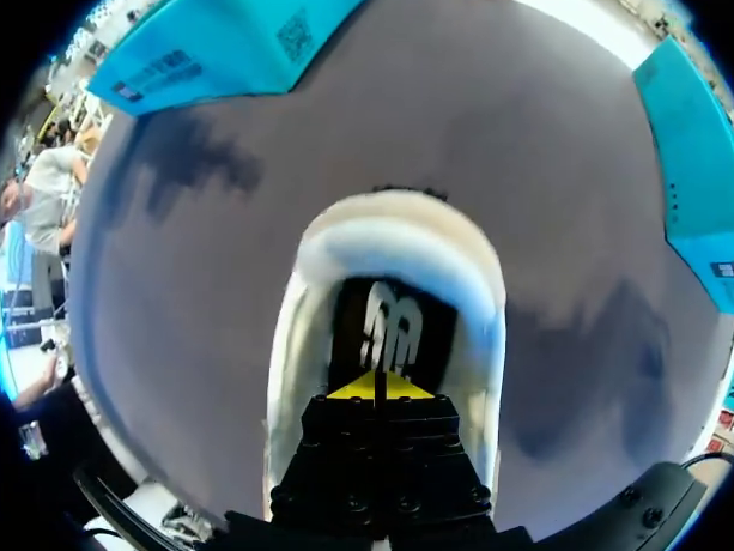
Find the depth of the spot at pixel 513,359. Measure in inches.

5.8 inches.

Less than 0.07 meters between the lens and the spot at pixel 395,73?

No.

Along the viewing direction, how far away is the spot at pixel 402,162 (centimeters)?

16.0 centimeters.

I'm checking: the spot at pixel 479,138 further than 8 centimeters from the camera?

Yes.

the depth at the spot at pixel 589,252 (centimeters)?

13.8 centimeters.

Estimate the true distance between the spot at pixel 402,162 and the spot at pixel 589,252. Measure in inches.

6.3 inches.

